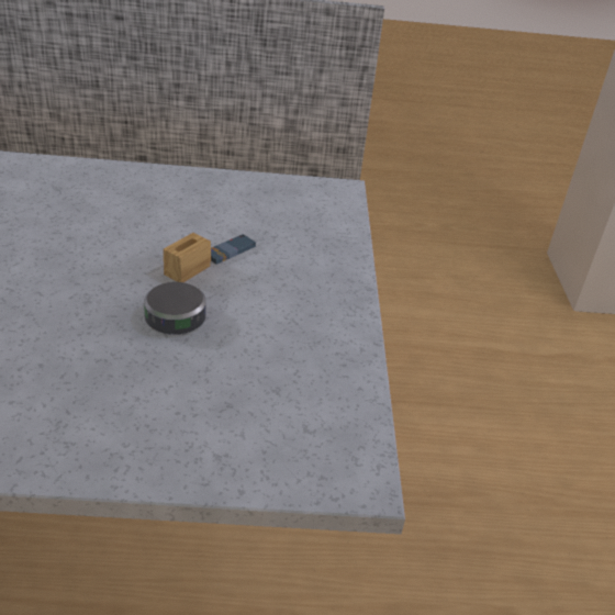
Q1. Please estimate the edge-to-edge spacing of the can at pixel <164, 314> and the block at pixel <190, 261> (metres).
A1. 0.039

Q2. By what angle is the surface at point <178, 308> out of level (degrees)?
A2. 0

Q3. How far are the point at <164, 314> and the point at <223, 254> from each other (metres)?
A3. 0.205

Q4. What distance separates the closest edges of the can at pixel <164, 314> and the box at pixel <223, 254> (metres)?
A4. 0.103

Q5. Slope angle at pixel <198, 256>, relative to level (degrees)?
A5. 89

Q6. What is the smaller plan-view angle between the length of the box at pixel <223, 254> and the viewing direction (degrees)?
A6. 40

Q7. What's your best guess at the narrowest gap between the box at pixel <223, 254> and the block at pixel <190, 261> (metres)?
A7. 0.009

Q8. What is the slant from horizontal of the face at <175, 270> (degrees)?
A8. 90

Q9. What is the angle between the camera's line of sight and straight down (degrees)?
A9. 53

